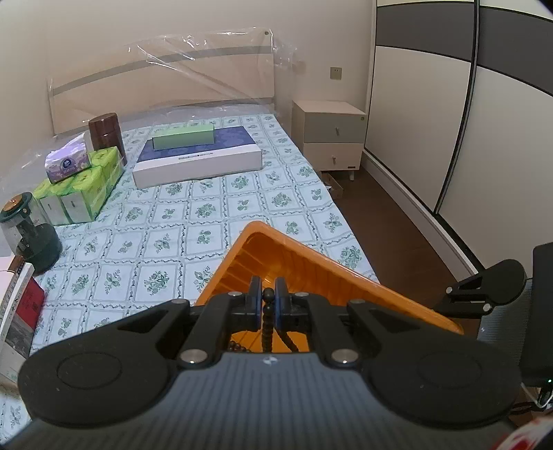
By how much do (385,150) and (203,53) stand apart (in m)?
1.317

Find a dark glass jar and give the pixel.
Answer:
(24, 228)

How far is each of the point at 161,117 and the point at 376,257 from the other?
144.9cm

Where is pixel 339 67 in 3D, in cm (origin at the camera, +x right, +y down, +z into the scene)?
(47.2, -104.8, 150.6)

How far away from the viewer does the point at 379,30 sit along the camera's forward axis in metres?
1.243

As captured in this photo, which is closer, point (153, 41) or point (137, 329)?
point (137, 329)

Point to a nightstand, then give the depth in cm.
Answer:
(330, 135), 146.0 cm

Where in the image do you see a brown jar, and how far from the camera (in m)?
(105, 133), 0.696 m

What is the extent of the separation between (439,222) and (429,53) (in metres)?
0.887

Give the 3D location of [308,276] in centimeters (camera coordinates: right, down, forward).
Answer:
(4.3, 6.3, 28.6)

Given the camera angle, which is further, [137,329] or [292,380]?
[137,329]

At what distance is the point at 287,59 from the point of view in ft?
4.564

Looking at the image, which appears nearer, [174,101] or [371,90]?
[174,101]

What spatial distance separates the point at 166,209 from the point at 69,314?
0.321m

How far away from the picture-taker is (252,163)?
69.0 centimetres

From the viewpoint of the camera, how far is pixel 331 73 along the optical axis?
1528mm

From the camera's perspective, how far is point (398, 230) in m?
1.299

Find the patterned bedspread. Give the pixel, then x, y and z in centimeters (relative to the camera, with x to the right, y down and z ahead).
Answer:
[166, 242], at (-20.5, 4.4, 48.0)

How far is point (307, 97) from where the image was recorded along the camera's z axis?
1600 mm

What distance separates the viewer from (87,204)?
0.511 meters

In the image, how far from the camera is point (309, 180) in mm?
643
